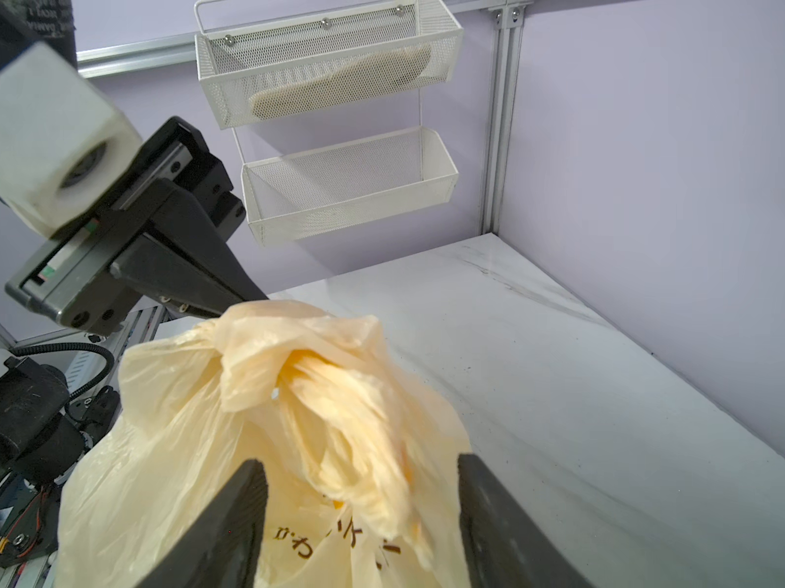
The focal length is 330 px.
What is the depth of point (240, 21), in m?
0.473
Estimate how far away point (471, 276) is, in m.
0.610
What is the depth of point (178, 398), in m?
0.127
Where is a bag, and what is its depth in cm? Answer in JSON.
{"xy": [281, 384], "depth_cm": 10.4}
